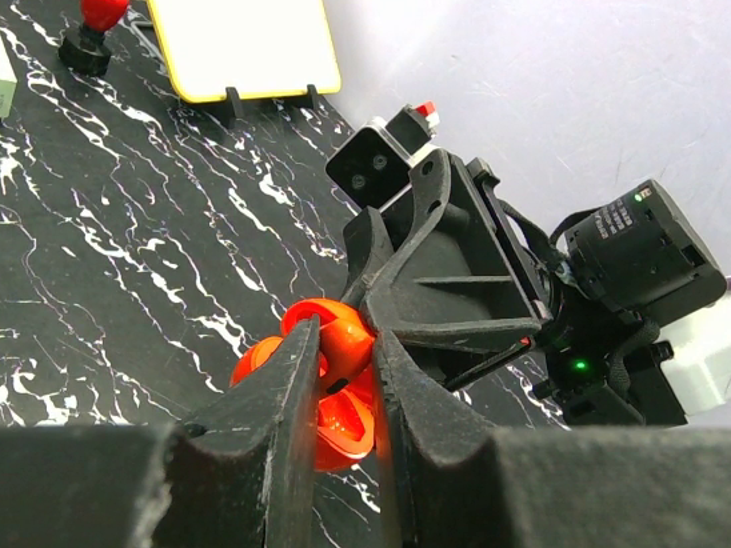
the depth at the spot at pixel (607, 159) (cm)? It's 62.4 cm away.
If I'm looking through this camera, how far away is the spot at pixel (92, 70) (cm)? Around 45.6 cm.
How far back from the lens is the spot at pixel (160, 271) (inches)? About 14.8 in.
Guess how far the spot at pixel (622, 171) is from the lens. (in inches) About 24.4 in.
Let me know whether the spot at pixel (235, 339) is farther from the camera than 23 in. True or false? False
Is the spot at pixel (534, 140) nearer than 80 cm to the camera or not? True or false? True
